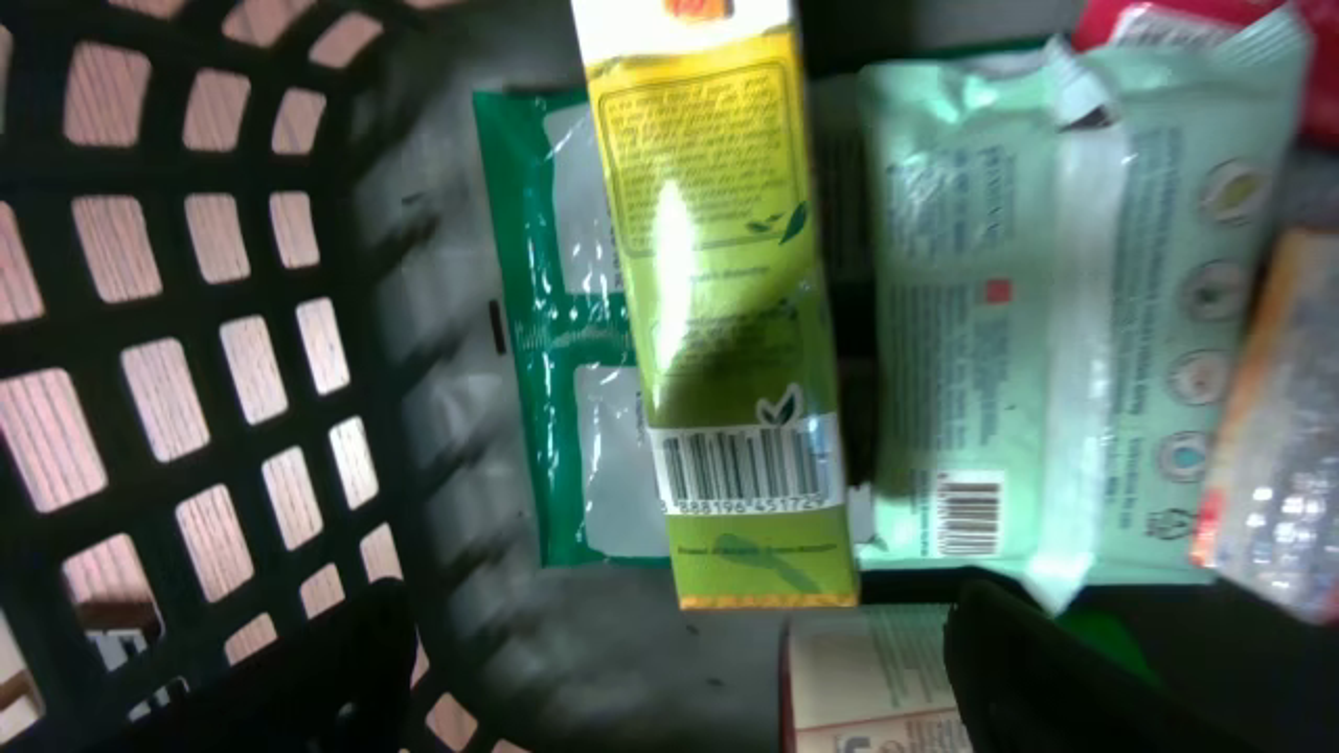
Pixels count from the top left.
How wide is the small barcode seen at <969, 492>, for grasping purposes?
Approx. 1.5 cm.
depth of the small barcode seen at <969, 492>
Approx. 16.5 cm.
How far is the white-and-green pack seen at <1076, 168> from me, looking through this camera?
Approx. 13.4 cm.
